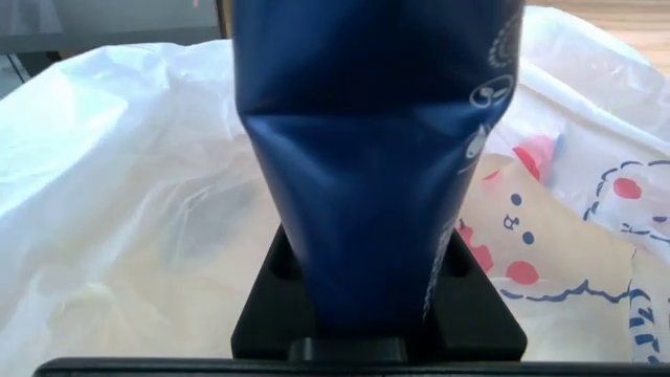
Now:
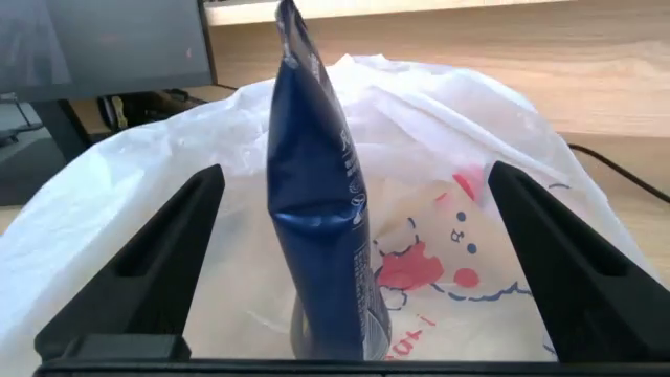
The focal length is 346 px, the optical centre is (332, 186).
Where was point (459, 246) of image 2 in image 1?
[512, 235]
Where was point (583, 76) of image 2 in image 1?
[651, 46]
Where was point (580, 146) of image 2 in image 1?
hidden
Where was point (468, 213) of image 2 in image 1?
[524, 195]
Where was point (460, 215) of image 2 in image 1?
[514, 197]
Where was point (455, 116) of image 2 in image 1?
[530, 72]
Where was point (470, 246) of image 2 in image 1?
[526, 235]
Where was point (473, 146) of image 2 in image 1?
[548, 111]
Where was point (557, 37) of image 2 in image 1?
out of view
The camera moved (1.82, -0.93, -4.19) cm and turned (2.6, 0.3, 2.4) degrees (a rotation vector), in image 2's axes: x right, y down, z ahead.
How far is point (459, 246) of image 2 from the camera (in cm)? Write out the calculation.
Match in image 1: (512, 235)
Lens distortion: small
Corrected for the turn = (512, 235) rotated by (-2.6, -0.3, -2.4) degrees = (513, 243)
Parallax in x = 513 − 459 = 54 px
Pixels from centre = 513 − 332 = 181 px
Depth = (focal length × move right − pixels from centre × move ahead) / parallax = (346 × 1.82 − 181 × (-4.19)) / 54 = (629.72 − (-758.39)) / 54 = 1388.11 / 54 = 25.7 cm
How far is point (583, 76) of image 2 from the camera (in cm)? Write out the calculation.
Match in image 1: (651, 46)
Lens distortion: small
Corrected for the turn = (651, 46) rotated by (-2.6, -0.3, -2.4) degrees = (636, 52)
Parallax in x = 636 − 583 = 53 px
Pixels from centre = 636 − 332 = 304 px
Depth = (focal length × move right − pixels from centre × move ahead) / parallax = (346 × 1.82 − 304 × (-4.19)) / 53 = (629.72 − (-1273.76)) / 53 = 1903.48 / 53 = 35.9 cm
